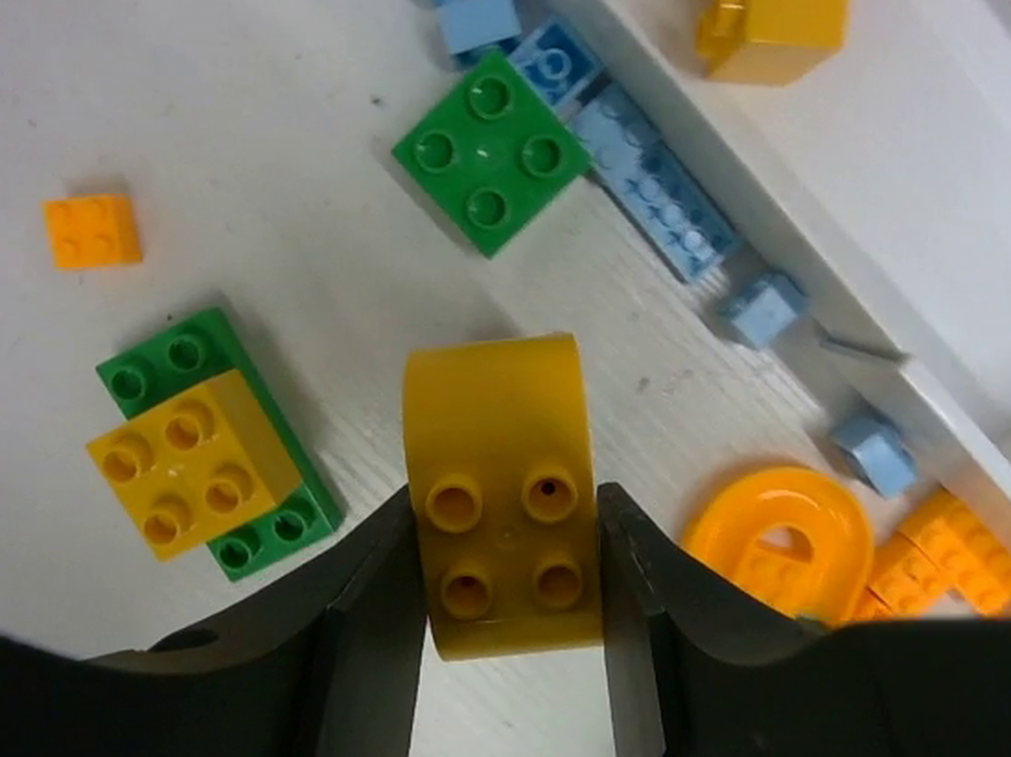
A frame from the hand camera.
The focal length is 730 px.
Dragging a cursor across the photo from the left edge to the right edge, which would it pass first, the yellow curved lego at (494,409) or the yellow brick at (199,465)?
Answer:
the yellow brick
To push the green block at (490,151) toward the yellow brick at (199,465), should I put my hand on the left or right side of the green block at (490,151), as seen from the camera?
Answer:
right
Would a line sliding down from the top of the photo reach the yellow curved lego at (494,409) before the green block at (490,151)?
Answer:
no
